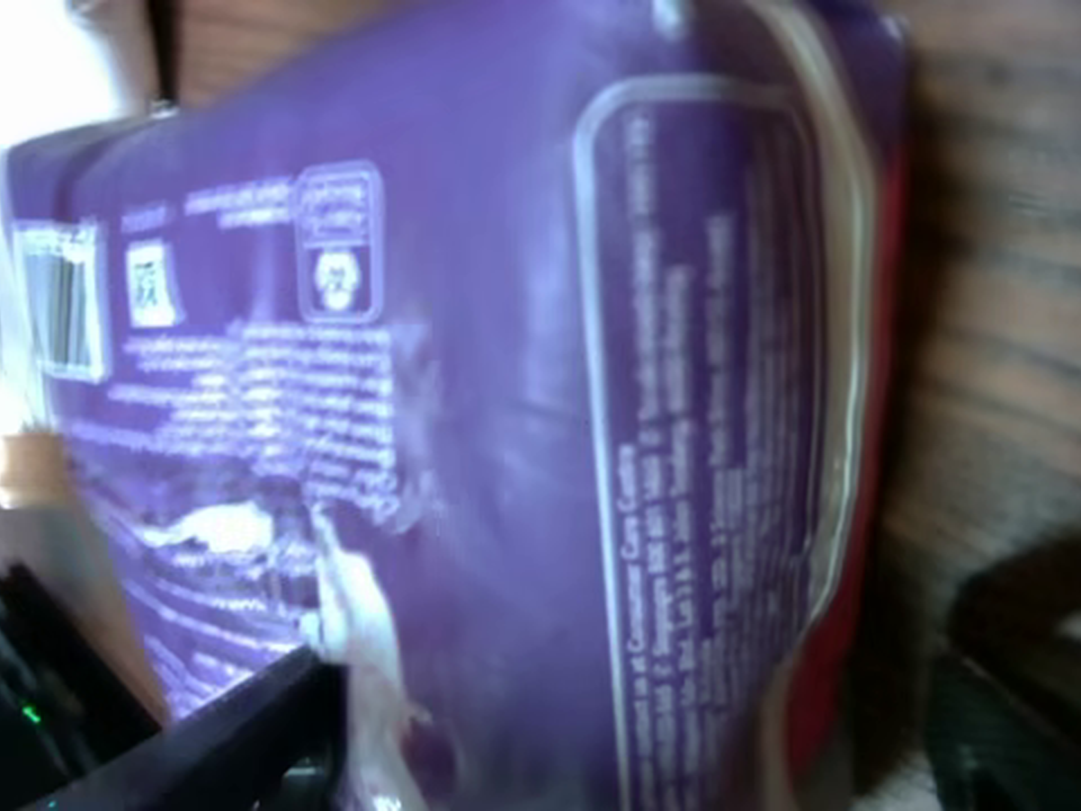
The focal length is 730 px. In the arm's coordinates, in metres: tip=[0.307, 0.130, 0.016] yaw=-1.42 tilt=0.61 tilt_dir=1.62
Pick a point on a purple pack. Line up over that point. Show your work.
Purple pack: at (456, 293)
Where the gripper would land: (741, 570)
Gap right in the image ≈ 0.001 m
Gap up in the image ≈ 0.054 m
Image right, in the arm's axes = (cos(yaw), sin(yaw)) = (cos(-1.42), sin(-1.42)) = (0.150, -0.989)
Image up, in the arm's axes = (-sin(yaw), cos(yaw)) = (0.989, 0.150)
Move = gap right × image right + gap up × image up = 0.001 × (0.150, -0.989) + 0.054 × (0.989, 0.150) = (0.054, 0.007) m
New position = tip + move = (0.307, 0.130) + (0.054, 0.007) = (0.361, 0.137) m
Length of the move = √(0.054² + 0.007²) = 0.054 m
Lined up before moving (within 0.02 m)? 0.054 ≥ 0.02, so no
